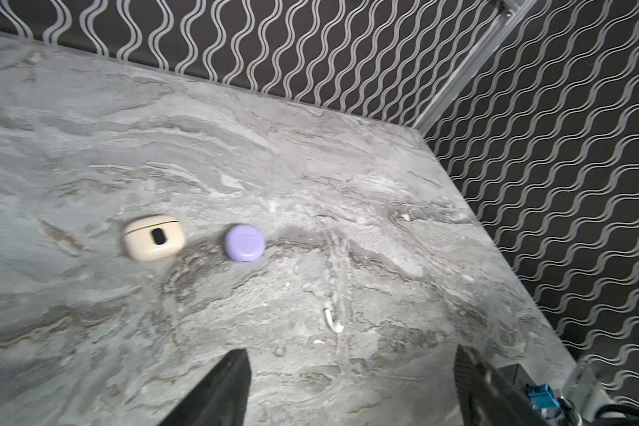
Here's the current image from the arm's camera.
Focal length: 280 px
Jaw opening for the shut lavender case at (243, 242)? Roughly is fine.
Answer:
49mm
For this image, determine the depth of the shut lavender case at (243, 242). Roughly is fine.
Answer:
358mm
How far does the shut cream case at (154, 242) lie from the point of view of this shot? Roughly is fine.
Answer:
298mm
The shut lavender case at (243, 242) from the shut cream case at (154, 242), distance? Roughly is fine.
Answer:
93mm
